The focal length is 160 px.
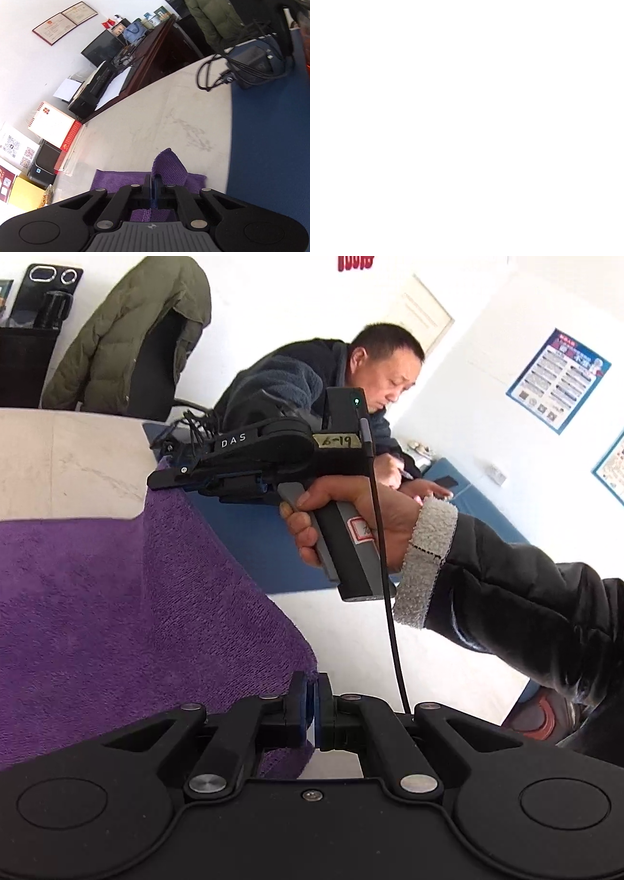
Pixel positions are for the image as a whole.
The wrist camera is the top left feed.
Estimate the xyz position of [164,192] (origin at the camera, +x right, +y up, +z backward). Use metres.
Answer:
(0.006, -0.041, -0.094)

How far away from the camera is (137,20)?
160.7cm

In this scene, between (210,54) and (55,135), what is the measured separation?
155.1cm

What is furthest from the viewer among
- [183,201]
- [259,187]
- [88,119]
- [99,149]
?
[88,119]

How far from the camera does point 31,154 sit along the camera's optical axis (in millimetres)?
776

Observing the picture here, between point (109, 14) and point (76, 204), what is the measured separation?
7.237 feet

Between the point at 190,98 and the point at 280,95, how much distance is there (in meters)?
0.173

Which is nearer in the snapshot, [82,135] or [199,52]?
[82,135]

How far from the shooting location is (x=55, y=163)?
31.07 inches

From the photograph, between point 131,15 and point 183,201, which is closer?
point 183,201

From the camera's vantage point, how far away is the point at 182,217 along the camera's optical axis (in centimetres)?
5.9

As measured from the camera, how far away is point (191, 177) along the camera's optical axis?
192mm

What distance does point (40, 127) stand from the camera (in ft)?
2.128

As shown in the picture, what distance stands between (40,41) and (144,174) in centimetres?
158.0

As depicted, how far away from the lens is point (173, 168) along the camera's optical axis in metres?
0.163

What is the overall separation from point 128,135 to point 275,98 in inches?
13.11

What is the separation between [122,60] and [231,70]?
1185mm

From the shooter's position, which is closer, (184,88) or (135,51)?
(184,88)

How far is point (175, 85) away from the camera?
378 mm

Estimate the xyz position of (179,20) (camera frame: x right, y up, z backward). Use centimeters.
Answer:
(23.5, 100.5, -128.0)

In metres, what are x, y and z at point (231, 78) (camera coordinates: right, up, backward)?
(0.116, 0.074, -0.218)

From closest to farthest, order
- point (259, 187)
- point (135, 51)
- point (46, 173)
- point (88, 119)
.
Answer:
point (259, 187), point (46, 173), point (88, 119), point (135, 51)

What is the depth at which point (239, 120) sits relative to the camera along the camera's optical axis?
201 millimetres
